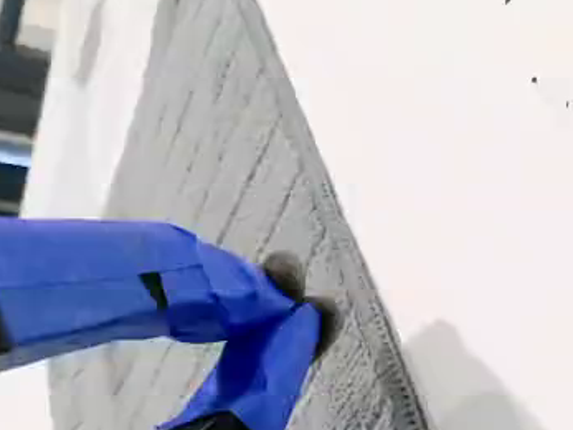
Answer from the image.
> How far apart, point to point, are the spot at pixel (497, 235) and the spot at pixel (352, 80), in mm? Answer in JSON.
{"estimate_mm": 72}
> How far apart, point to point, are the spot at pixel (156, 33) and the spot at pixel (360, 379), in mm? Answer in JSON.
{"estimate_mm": 259}
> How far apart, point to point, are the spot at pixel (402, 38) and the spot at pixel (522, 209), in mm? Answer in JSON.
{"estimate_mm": 60}
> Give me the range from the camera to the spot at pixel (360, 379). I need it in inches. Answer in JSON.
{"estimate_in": 6.4}
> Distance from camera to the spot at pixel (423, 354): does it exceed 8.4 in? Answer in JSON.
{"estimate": false}
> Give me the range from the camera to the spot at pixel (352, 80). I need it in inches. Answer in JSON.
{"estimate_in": 7.4}
